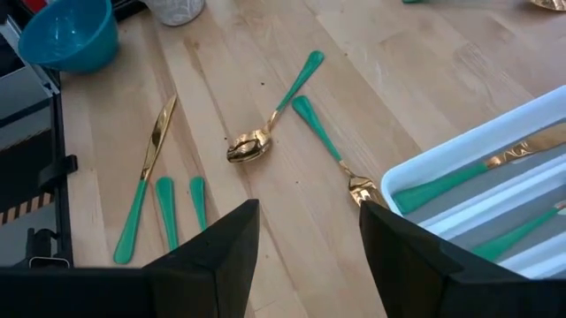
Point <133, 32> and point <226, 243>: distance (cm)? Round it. roughly 56 centimetres
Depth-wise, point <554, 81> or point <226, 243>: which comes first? point <226, 243>
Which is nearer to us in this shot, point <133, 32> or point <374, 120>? point <374, 120>
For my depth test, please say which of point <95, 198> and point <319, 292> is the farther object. point <95, 198>
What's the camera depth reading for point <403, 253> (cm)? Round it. roughly 8 centimetres
